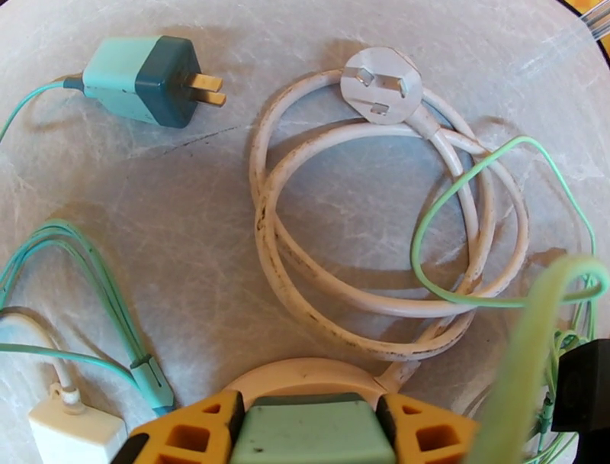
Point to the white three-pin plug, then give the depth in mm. (381, 83), 137 mm
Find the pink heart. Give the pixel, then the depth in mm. There isn't a pink heart in this view.
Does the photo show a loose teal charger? yes
